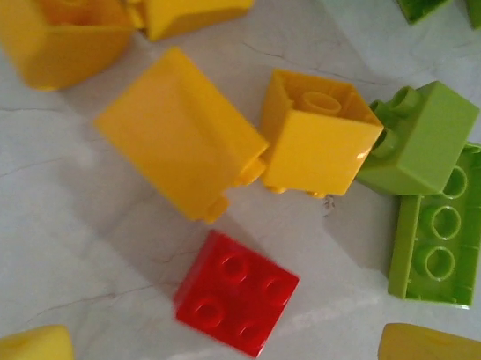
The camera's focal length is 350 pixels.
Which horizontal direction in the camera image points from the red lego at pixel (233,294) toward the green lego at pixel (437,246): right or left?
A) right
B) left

A

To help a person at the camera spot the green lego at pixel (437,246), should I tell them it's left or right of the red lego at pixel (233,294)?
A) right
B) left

A

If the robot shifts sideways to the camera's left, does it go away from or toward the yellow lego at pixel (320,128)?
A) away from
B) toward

A

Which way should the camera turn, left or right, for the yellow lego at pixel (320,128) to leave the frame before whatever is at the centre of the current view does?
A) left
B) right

A

